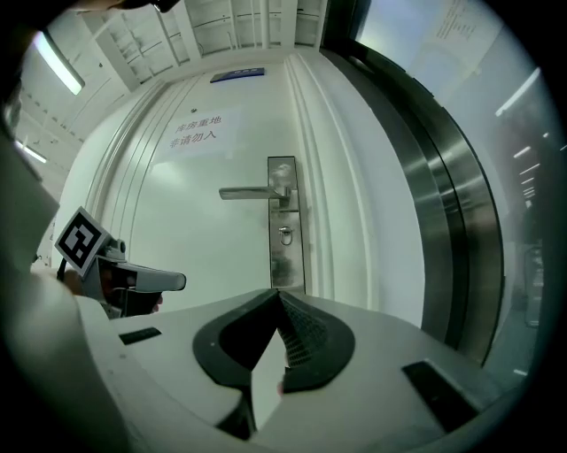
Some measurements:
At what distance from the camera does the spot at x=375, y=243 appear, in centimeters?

22.8 cm

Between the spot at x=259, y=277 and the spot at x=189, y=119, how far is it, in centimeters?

60.0 cm

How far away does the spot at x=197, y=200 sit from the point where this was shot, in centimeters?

29.8 cm

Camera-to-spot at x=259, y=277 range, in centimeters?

26.5 cm

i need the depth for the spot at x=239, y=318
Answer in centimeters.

6.4 cm

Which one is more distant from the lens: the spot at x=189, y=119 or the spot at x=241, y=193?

the spot at x=189, y=119

